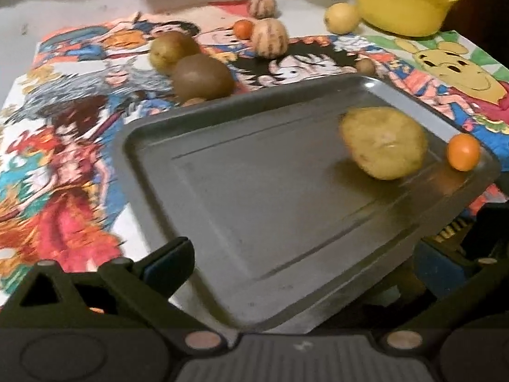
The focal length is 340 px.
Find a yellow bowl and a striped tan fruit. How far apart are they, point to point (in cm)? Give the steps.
Yellow bowl: pixel (410, 14), depth ≈ 54.1 cm
Striped tan fruit: pixel (271, 41), depth ≈ 41.5 cm
Difference across the image ≈ 24.7 cm
Depth difference = 54.1 − 41.5 = 12.6 cm
Distance = √(difference across the image² + depth difference²) = √(24.7² + 12.6²) = 27.7 cm
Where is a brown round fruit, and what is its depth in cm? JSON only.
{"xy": [198, 77], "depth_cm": 30.8}
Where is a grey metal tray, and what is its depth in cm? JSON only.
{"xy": [291, 232], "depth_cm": 22.1}
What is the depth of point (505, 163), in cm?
30.4
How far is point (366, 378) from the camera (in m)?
0.05
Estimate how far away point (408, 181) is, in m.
0.28
